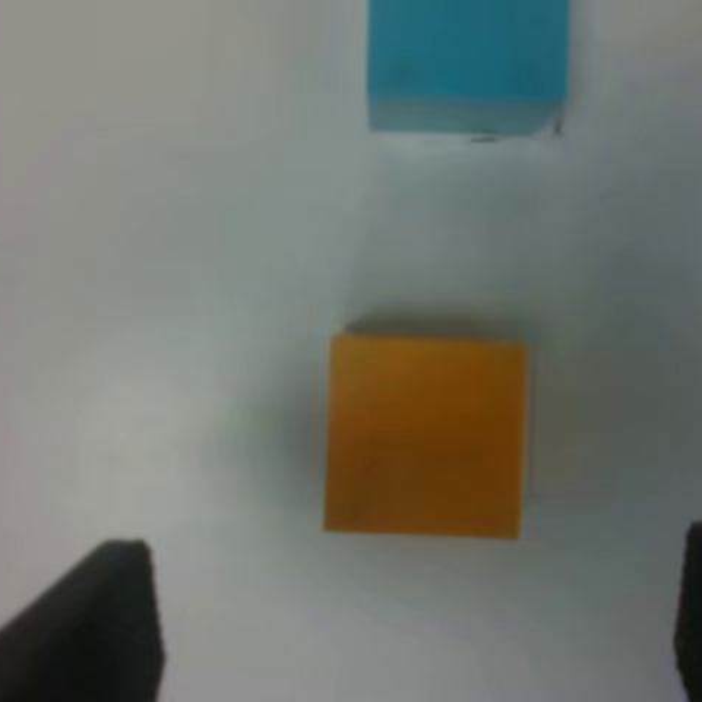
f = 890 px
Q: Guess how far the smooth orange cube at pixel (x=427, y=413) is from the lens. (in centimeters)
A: 18.4 centimeters
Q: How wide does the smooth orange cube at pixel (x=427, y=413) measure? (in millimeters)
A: 40 millimeters
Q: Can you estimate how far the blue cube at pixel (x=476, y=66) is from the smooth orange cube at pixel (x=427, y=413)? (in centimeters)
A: 7.2 centimeters
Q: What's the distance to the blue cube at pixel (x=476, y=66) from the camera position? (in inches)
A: 7.2 inches
